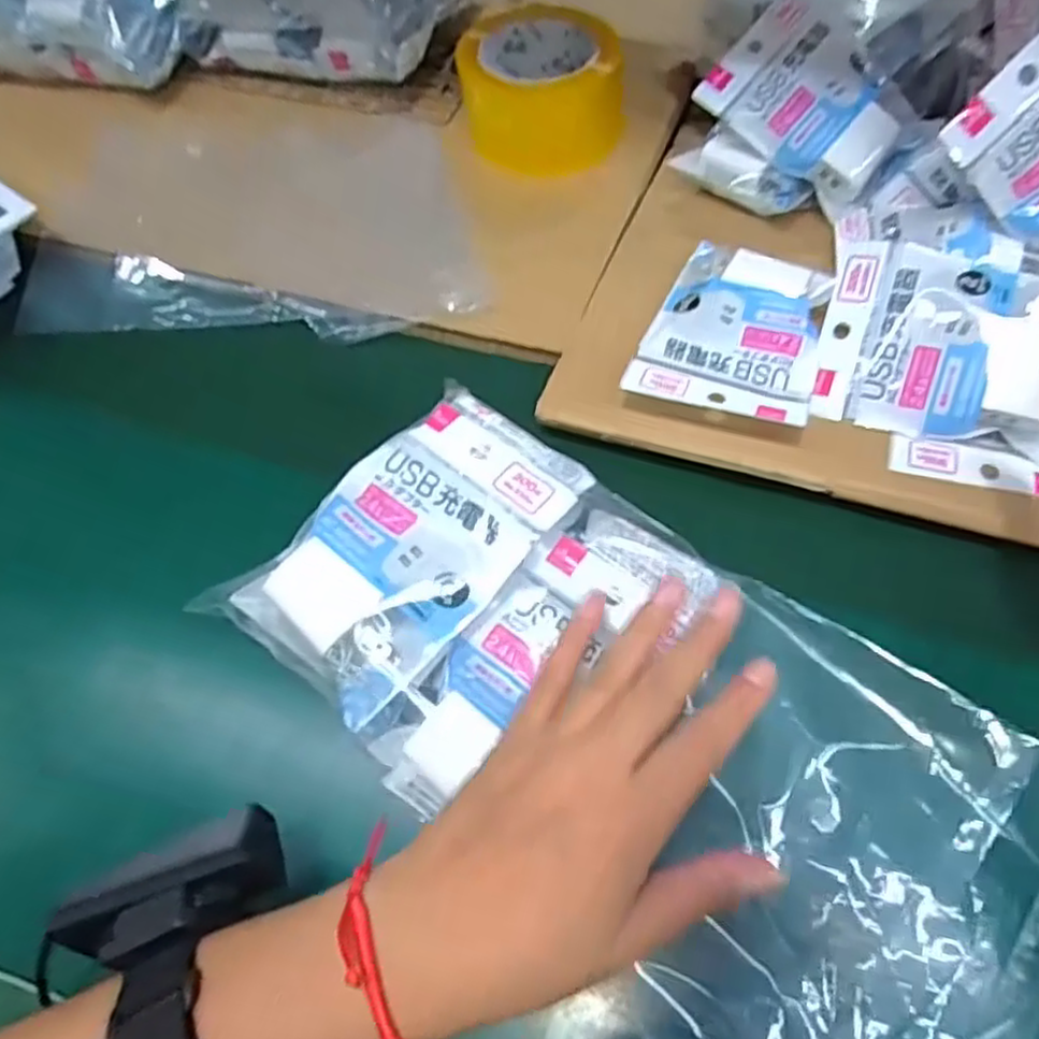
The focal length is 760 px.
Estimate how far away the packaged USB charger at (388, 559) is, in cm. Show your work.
Endpoints: (525, 435), (300, 670)
Real size ≈ 14.6 cm
Size in the image = sqrt((525 - 300)^2 + (670 - 435)^2) = 325 px
Distance = focal length * real size / size in the image = 760 * 14.6 / 325 = 34.1 cm
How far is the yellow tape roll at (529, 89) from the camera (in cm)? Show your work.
Endpoints: (536, 3), (536, 176)
Real size ≈ 12.1 cm
Size in the image = 176 - 3 = 173 px
Distance = focal length * real size / size in the image = 760 * 12.1 / 173 = 53.2 cm
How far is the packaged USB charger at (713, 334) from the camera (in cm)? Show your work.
Endpoints: (621, 378), (809, 416)
Real size ≈ 10.9 cm
Size in the image = sqrt((809 - 621)^2 + (416 - 378)^2) = 192 px
Distance = focal length * real size / size in the image = 760 * 10.9 / 192 = 43.1 cm
